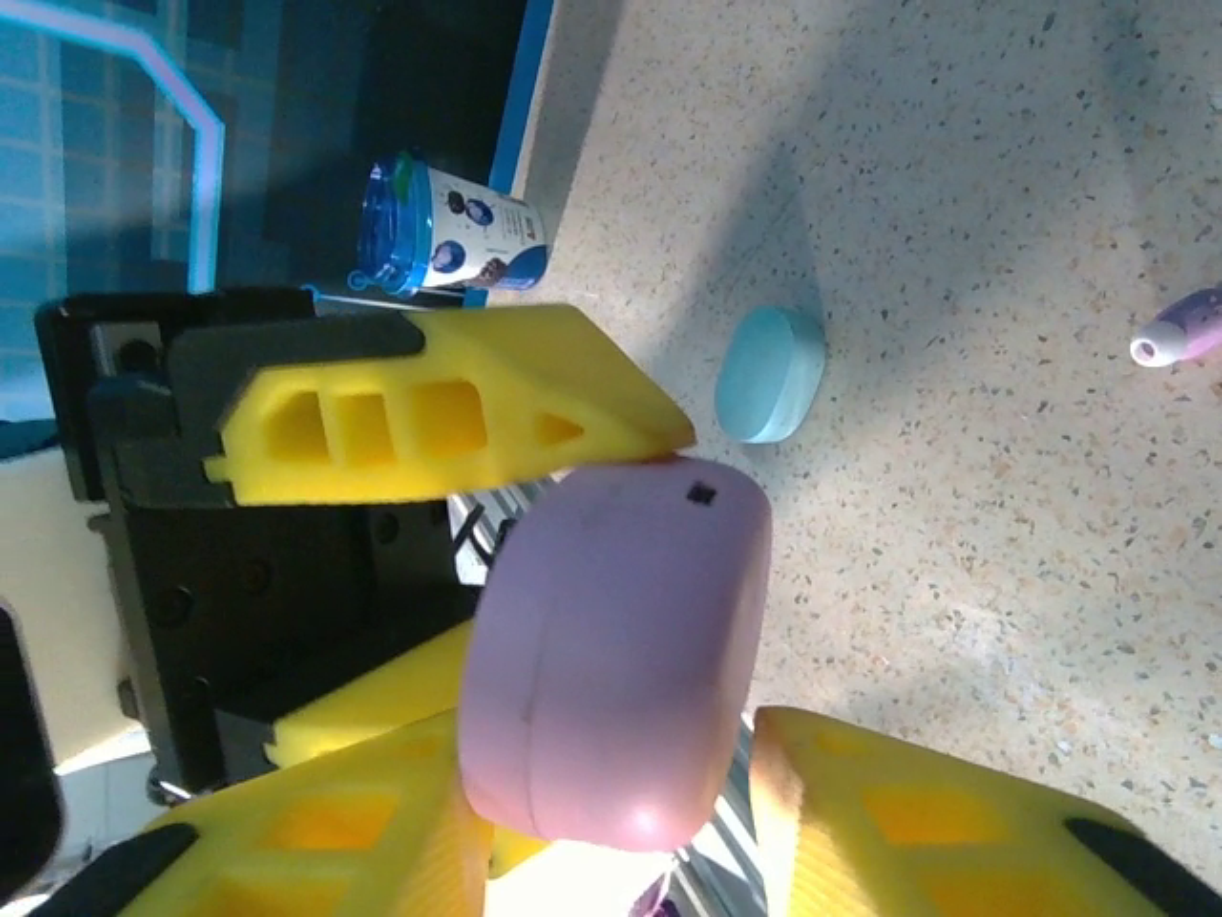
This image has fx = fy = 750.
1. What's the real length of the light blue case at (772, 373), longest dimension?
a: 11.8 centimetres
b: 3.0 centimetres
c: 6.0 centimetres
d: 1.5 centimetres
c
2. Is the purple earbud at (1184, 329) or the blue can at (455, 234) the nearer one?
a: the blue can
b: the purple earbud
b
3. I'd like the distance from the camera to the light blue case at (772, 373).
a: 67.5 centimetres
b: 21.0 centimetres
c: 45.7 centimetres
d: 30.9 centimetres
d
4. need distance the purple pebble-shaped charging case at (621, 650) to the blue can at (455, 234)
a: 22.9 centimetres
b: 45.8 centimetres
b
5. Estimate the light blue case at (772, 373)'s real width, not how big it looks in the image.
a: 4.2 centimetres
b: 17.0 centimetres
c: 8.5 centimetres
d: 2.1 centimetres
a
